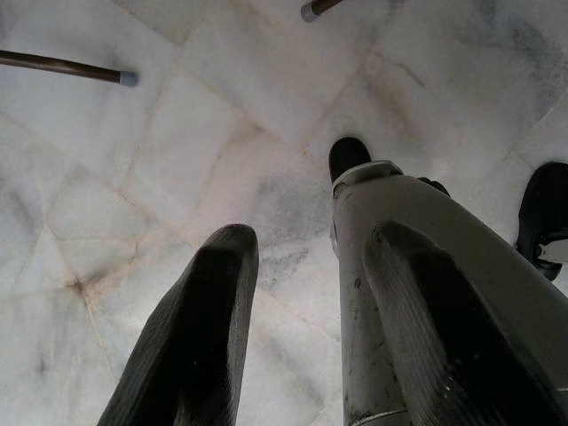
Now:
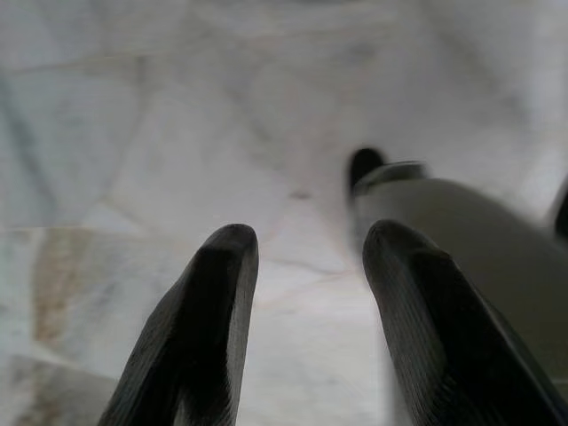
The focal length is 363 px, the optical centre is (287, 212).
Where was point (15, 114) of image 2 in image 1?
out of view
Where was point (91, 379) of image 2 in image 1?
out of view
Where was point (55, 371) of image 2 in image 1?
out of view
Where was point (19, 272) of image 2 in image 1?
out of view
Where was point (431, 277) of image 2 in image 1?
on the gripper
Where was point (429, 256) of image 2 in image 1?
on the gripper
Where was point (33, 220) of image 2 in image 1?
out of view
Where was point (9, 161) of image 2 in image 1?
out of view
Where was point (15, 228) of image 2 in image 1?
out of view
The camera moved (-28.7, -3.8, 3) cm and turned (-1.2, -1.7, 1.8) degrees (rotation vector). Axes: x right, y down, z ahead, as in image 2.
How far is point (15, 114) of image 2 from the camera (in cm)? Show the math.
Same point in image 1: out of view, so can't triangulate
Depth ≈ 81.6 cm
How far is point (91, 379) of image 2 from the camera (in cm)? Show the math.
Same point in image 1: out of view, so can't triangulate
Depth ≈ 85.7 cm
